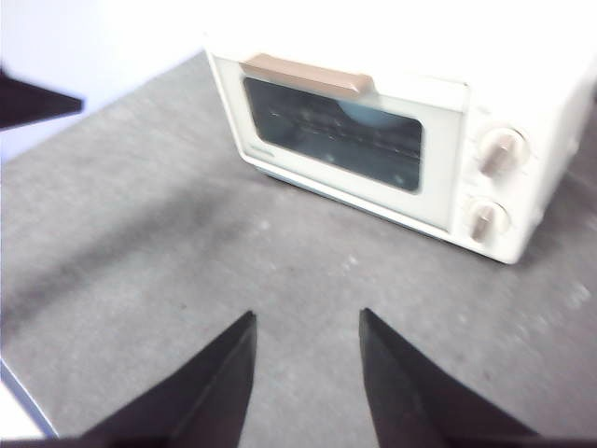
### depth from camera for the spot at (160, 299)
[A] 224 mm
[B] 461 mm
[B]

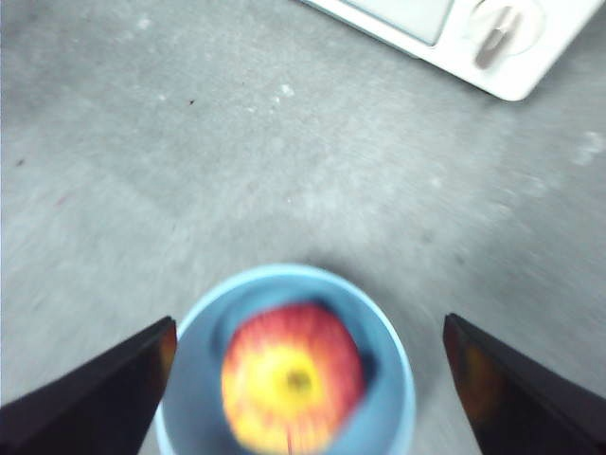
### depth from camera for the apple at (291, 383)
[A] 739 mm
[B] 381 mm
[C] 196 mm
[C]

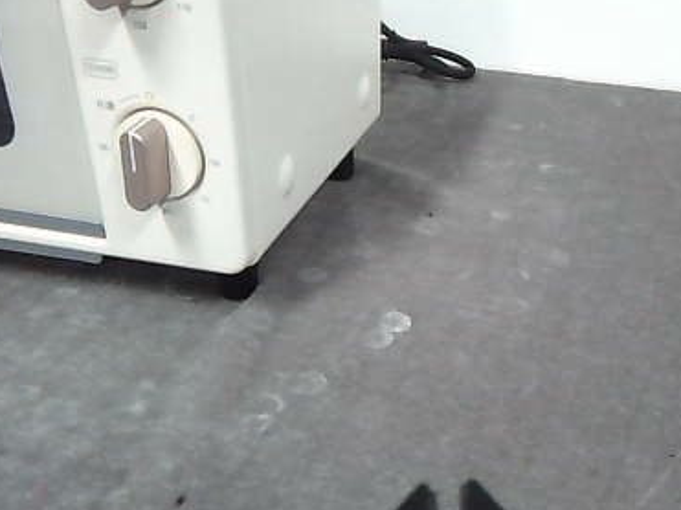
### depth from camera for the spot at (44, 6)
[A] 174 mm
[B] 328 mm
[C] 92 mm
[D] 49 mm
[B]

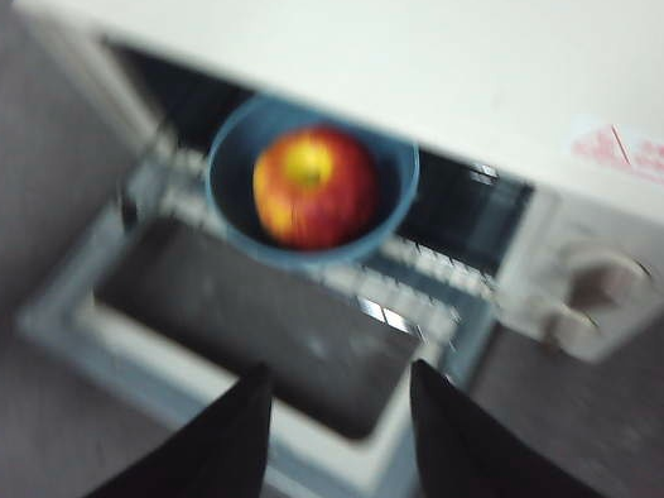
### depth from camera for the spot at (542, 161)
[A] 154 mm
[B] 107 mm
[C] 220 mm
[C]

